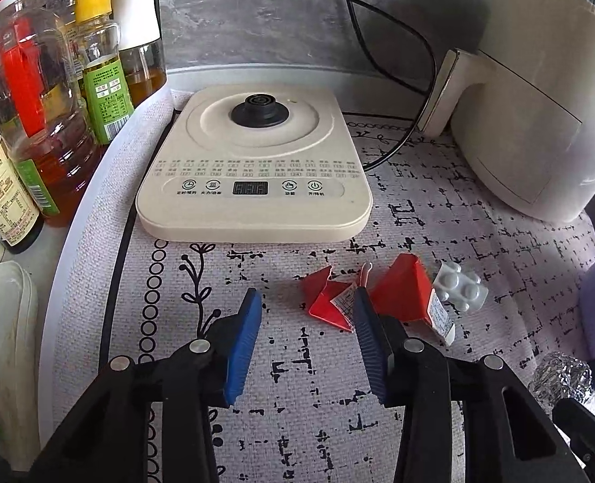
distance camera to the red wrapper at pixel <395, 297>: 15.1 cm
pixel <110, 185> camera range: 18.5 cm
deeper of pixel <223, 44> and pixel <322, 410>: pixel <223, 44>
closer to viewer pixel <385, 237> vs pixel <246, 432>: pixel <246, 432>
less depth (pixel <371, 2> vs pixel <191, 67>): pixel <371, 2>
